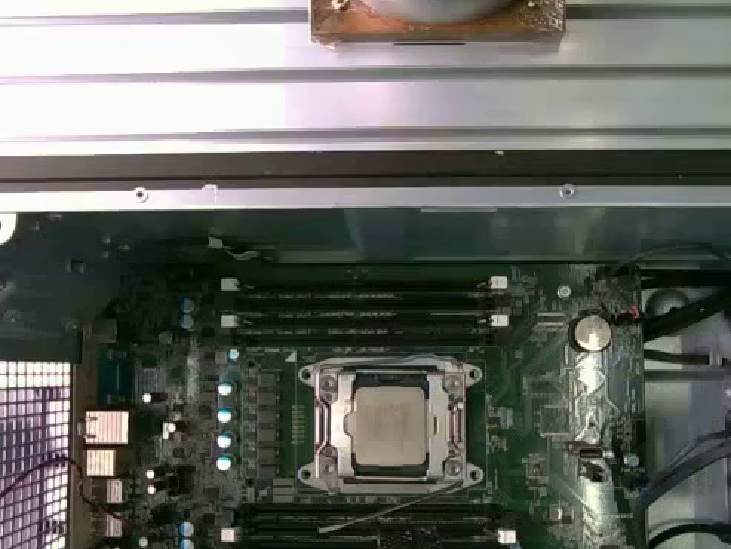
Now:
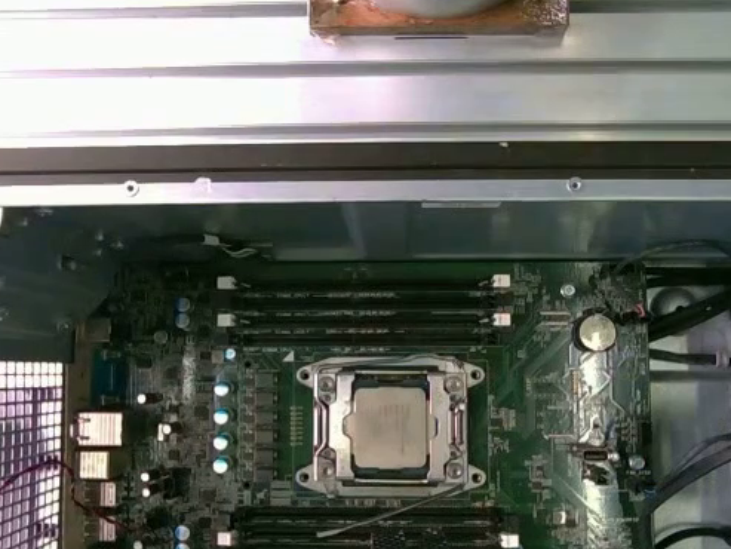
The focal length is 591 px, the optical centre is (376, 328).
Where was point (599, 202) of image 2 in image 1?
moved
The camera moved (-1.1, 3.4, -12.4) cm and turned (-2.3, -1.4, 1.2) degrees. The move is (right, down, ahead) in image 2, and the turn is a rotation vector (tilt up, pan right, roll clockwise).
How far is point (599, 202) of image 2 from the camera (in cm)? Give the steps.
In image 1: it moved, so can't triangulate
Depth ≈ 18.3 cm
